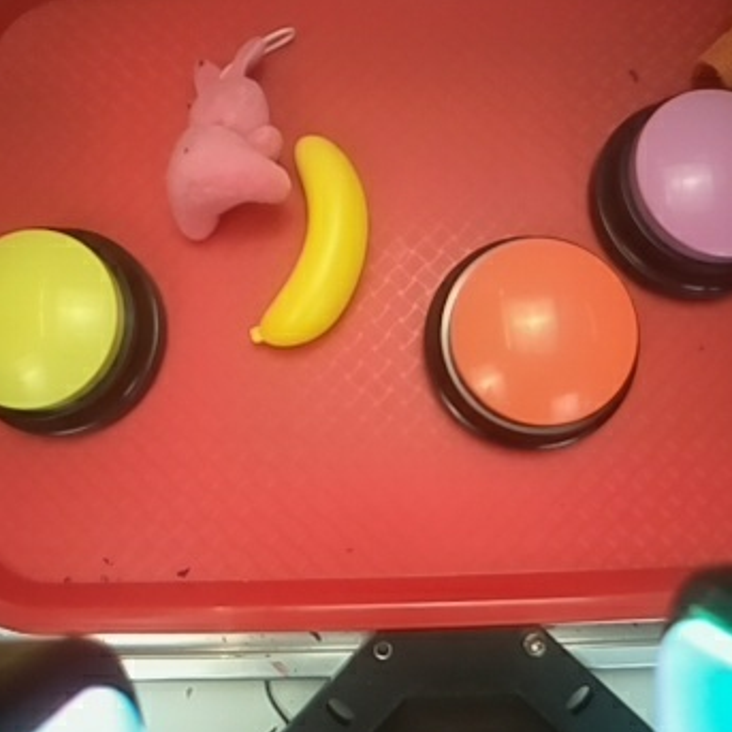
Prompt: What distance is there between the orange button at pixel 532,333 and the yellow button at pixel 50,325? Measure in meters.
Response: Best guess: 0.18 meters.

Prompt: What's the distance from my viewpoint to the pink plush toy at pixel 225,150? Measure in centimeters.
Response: 27 centimeters.

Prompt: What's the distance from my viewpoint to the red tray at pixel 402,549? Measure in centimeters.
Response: The red tray at pixel 402,549 sits about 29 centimeters away.

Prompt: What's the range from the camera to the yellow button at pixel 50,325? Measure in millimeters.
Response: 262 millimeters or so.

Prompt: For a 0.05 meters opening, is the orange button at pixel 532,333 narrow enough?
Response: no

